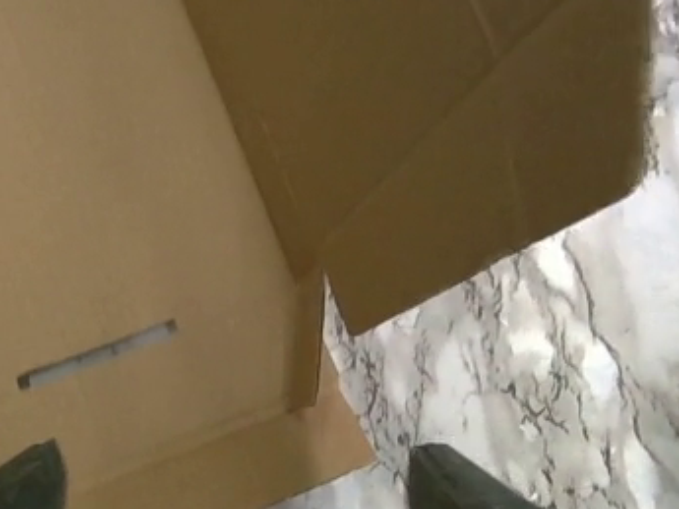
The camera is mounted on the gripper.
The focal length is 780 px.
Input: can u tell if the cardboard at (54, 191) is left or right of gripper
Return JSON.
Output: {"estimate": "left"}
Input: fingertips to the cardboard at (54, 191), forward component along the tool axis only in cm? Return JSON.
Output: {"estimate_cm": 11.1}
